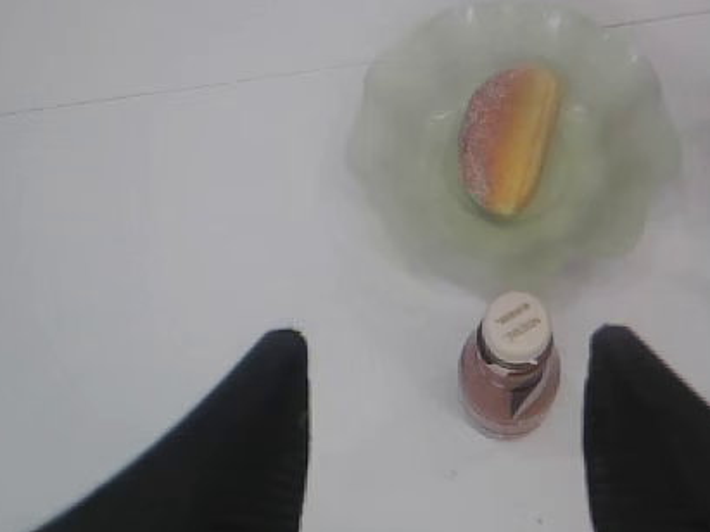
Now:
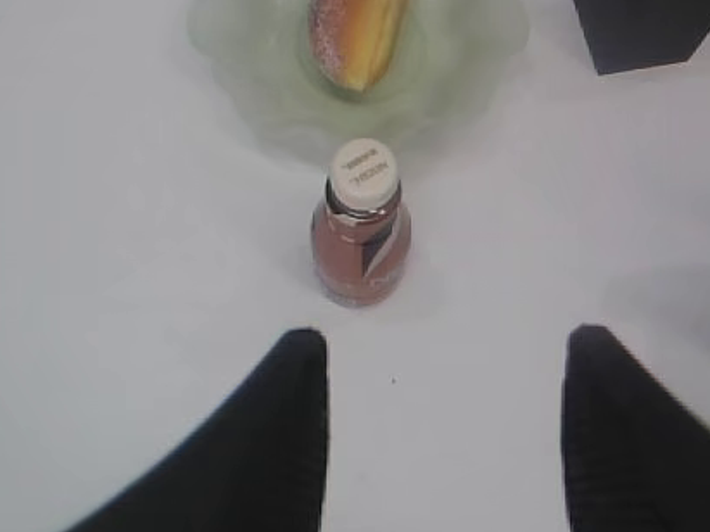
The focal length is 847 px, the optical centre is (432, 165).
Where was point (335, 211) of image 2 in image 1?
[487, 360]
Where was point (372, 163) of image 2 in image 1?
[525, 318]
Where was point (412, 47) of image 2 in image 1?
[559, 169]
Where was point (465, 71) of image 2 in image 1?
[614, 197]
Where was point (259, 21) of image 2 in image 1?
[412, 145]
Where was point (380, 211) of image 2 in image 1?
[532, 362]
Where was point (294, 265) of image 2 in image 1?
[441, 390]
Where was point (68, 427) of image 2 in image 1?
out of view
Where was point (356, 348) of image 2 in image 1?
[502, 482]
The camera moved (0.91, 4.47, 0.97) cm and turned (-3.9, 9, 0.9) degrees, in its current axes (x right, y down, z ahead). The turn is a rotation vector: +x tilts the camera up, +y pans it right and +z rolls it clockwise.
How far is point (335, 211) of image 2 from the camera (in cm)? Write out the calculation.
Same point in image 1: (487, 360)
Lens distortion: small
Corrected for the turn = (487, 360) rotated by (3.9, -9, -0.9) degrees = (356, 301)
Disparity in y = 301 - 211 = 90 px
Pixels from centre = 301 - 165 = 136 px
Depth = (focal length * move down - pixels from centre * move ahead) / disparity = (847 * 4.47 - 136 * 0.97) / 90 = (3786.09 - 131.92) / 90 = 3654.17 / 90 = 40.6 cm
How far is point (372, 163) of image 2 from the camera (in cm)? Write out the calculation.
Same point in image 1: (525, 318)
Lens distortion: small
Corrected for the turn = (525, 318) rotated by (3.9, -9, -0.9) degrees = (393, 258)
Disparity in y = 258 - 163 = 95 px
Pixels from centre = 258 - 165 = 93 px
Depth = (focal length * move down - pixels from centre * move ahead) / disparity = (847 * 4.47 - 93 * 0.97) / 95 = (3786.09 - 90.21) / 95 = 3695.88 / 95 = 38.9 cm
